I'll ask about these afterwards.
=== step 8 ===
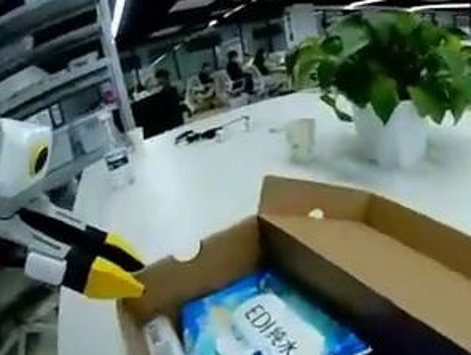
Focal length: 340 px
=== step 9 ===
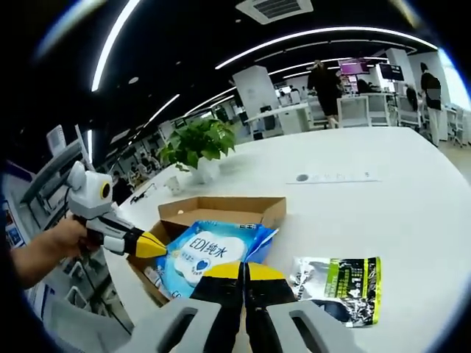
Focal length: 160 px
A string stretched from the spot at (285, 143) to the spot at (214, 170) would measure 43.2 cm.
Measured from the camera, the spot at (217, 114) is 543.3 cm away.
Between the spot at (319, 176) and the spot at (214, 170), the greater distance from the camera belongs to the spot at (214, 170).
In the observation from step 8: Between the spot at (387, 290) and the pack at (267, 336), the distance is 10.5 cm.
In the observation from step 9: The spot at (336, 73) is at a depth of 173.1 cm.
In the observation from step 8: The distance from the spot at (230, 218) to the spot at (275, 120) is 71.8 cm.
